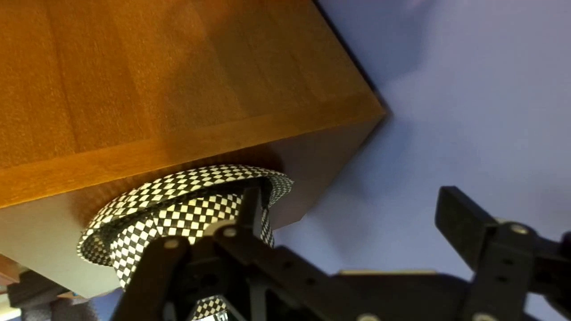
From the lens, the surface at (413, 53) is about 13.0 inches away.
The camera depth at the surface at (39, 243) is 11.8 inches.
Between the surface at (279, 253) and the surface at (283, 102), the one more in the foreground is the surface at (279, 253).
The surface at (147, 53) lies at roughly 13.5 inches from the camera.
The surface at (52, 67) is at a depth of 12.1 inches.
